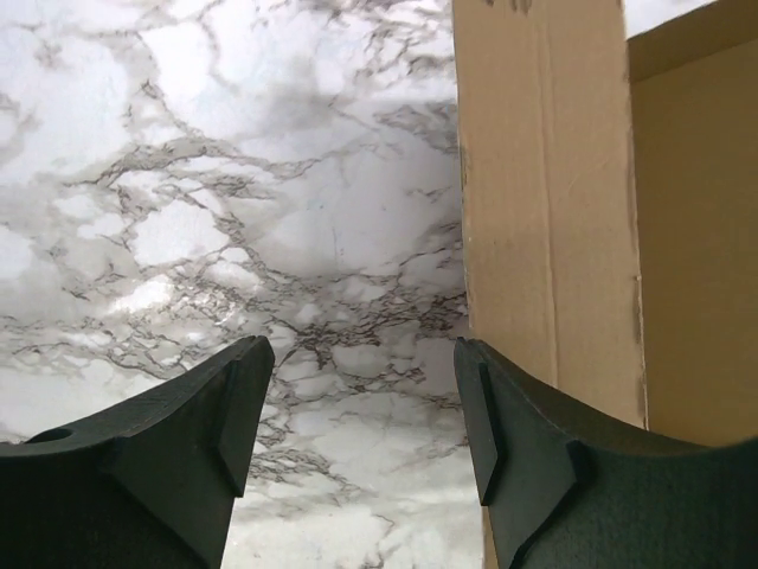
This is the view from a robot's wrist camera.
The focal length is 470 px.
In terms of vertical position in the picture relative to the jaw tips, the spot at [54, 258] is further up.
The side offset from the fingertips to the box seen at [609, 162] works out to 0.090 metres to the right.
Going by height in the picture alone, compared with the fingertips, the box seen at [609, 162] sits higher.
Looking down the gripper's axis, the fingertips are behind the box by 0.063 metres.
